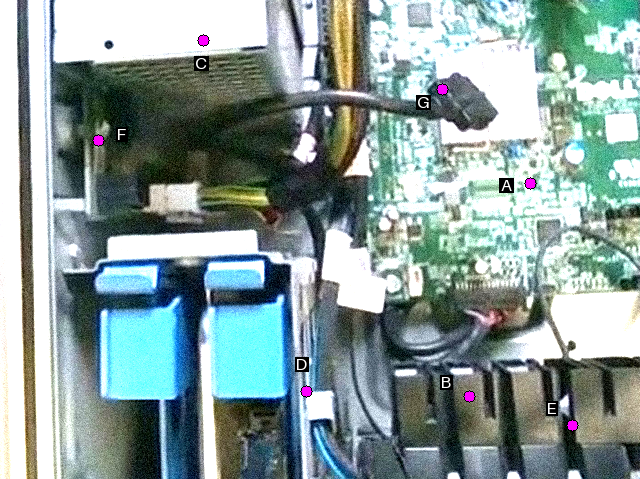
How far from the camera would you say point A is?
340 millimetres

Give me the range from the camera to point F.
226 millimetres

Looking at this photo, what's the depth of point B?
265 millimetres

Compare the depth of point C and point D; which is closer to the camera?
point C

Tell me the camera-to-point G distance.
270 millimetres

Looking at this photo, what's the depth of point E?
266 millimetres

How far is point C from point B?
157 millimetres

